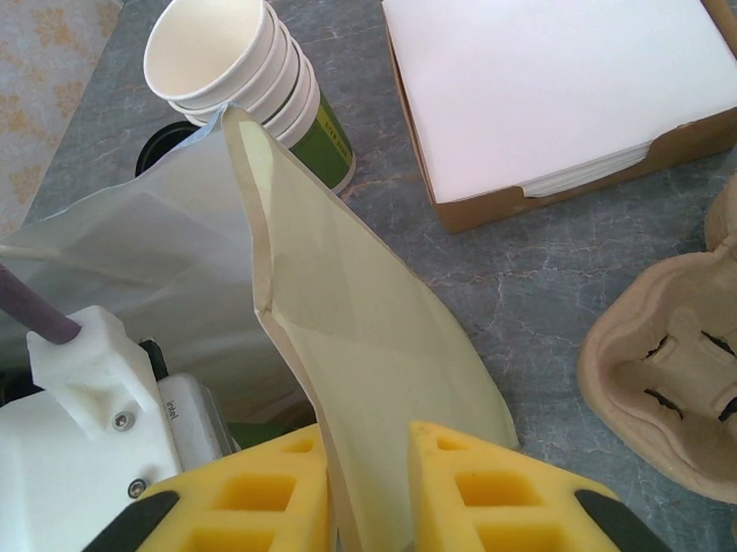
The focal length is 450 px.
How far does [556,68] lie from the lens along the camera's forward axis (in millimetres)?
316

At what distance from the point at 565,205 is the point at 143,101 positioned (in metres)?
0.51

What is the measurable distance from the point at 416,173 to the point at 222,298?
242 millimetres

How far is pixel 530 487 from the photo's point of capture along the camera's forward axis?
0.216ft

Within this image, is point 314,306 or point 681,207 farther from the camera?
point 681,207

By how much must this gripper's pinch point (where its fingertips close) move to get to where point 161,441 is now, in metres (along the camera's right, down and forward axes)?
(-0.060, 0.013, 0.034)

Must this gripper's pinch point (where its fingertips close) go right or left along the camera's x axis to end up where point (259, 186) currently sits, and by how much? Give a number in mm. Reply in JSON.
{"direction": "left", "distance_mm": 25}

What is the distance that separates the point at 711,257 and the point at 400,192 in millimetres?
228

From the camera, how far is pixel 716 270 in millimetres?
229

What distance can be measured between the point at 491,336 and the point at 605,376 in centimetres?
10.1

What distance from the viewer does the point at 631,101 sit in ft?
0.96

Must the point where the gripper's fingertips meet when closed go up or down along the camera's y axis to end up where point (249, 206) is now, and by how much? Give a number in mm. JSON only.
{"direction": "up", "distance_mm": 49}

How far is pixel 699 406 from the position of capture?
0.24 m

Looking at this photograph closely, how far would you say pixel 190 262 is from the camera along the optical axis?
0.17m

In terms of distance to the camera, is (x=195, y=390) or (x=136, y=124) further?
(x=136, y=124)

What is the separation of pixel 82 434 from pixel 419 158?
270 millimetres

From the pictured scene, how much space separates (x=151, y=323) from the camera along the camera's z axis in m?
0.18

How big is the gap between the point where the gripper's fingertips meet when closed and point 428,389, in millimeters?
56

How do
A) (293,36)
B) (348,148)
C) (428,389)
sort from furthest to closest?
(293,36) → (348,148) → (428,389)

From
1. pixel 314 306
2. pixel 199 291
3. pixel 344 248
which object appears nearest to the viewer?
pixel 314 306

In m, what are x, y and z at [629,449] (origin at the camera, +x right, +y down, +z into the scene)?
(0.161, 0.111, 0.280)

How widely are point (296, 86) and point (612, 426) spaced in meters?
0.27

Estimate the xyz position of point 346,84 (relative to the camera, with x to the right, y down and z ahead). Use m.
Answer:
(-0.027, -0.187, 0.445)

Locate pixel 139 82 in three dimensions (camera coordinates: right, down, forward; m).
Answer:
(-0.298, -0.243, 0.570)

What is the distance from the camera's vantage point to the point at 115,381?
127mm

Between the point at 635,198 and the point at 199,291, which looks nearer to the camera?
the point at 199,291

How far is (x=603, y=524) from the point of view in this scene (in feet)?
0.18
